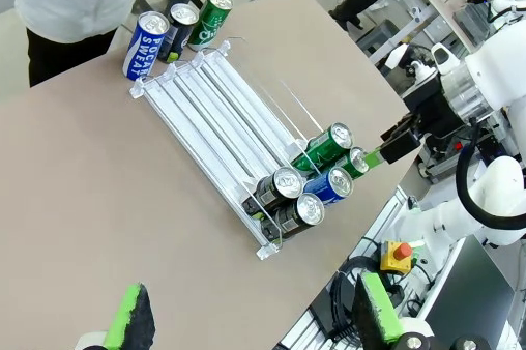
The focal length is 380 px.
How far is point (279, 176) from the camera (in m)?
0.56
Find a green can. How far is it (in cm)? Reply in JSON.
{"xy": [352, 163], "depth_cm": 61.0}
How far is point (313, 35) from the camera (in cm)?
94.5
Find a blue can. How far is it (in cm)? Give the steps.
Pixel: (333, 184)
Edges: (321, 174), (338, 201)
Apparent span = sqrt((338 - 321)**2 + (201 - 174)**2) = 32 px
True span ~ 5.2 cm
Depth = focal length * true span / apparent span = 380 * 5.2 / 32 = 61.8 cm
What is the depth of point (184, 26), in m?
0.62
